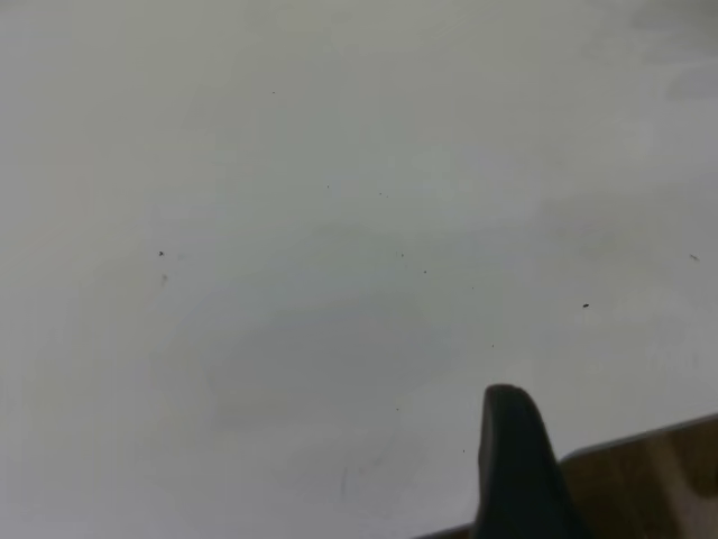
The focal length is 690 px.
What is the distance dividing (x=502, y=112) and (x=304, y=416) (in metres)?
0.275

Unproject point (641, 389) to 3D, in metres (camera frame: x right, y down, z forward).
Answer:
(0.171, 0.069, 0.431)

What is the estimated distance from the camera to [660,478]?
40.8 centimetres

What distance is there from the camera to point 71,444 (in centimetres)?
43.3

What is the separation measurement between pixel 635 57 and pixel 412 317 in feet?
0.936

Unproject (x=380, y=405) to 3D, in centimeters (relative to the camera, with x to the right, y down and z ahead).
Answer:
(0.9, 8.1, 43.4)

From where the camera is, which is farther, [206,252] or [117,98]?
[117,98]

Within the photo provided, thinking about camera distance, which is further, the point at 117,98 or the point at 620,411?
the point at 117,98

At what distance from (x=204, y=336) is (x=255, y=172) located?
0.134 meters

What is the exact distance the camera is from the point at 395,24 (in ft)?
1.896

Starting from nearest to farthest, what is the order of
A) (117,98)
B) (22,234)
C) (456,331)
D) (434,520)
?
(434,520)
(456,331)
(22,234)
(117,98)

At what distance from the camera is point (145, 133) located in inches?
21.19

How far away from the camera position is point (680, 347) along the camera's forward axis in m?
0.442

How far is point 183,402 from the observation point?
0.441 m

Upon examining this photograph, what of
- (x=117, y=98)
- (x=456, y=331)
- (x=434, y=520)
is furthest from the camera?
(x=117, y=98)

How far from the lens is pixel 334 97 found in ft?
1.793

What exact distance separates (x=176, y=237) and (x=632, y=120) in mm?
348

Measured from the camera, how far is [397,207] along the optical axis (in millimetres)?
498

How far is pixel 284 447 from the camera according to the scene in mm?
426

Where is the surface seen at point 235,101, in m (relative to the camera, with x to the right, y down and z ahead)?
(-0.105, -0.140, 0.549)

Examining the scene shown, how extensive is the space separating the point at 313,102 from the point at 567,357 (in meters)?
0.275

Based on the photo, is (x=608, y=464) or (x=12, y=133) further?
(x=12, y=133)

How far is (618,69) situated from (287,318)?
32.6 centimetres
